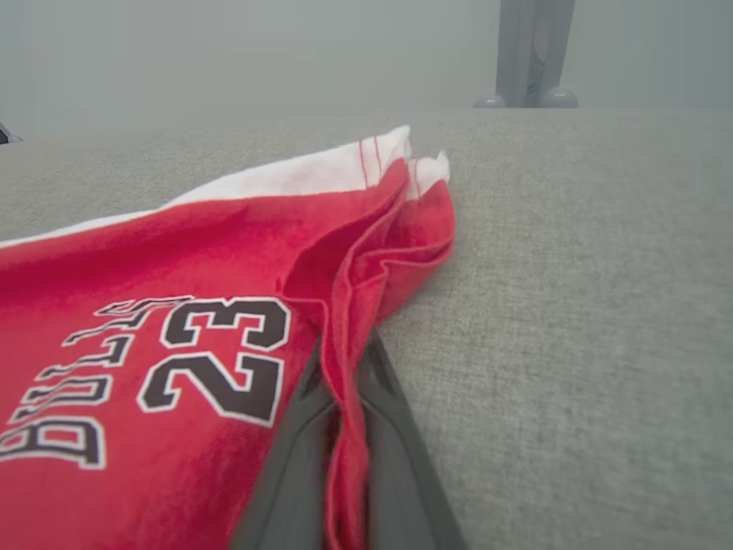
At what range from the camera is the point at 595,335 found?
8.8cm

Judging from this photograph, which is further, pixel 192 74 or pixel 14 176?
pixel 192 74

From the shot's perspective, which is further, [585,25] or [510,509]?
[585,25]

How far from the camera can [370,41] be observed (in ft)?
1.513

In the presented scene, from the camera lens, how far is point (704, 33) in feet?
1.209

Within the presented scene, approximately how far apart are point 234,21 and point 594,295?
56.3 cm

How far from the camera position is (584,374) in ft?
0.270

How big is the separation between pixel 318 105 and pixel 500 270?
0.504 m

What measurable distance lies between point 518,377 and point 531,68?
0.455m

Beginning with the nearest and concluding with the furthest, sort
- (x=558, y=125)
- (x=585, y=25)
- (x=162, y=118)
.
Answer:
(x=558, y=125) < (x=585, y=25) < (x=162, y=118)

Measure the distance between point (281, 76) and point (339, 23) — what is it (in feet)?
0.376

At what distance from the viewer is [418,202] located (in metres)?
0.126

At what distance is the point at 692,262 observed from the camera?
0.098 m

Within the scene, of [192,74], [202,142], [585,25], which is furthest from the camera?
[192,74]

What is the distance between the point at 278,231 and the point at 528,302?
0.081 metres

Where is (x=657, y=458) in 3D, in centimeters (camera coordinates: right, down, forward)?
(5.4, 3.4, 6.9)

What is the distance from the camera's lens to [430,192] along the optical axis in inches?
5.04

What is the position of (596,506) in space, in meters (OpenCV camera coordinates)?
(0.041, 0.042, 0.066)

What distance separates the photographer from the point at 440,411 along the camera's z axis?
3.22 inches

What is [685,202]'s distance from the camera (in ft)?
0.373

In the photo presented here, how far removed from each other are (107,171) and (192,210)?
0.127m

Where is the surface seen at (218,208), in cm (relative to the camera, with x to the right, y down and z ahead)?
(-5.2, -2.3, 13.0)
